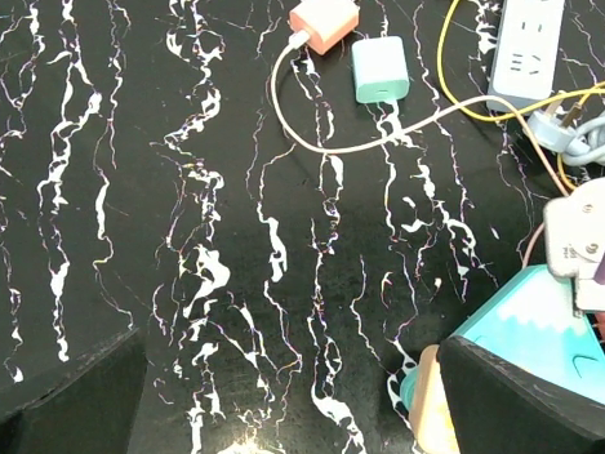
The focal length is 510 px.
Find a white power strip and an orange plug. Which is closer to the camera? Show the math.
White power strip: at (533, 22), depth ≈ 39.8 cm
Orange plug: at (430, 404), depth ≈ 27.2 cm
Comparison: 27.2 < 39.8
Closer to the camera: orange plug
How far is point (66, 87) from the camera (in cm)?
45.1
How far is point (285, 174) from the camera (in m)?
0.411
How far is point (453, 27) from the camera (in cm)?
43.5
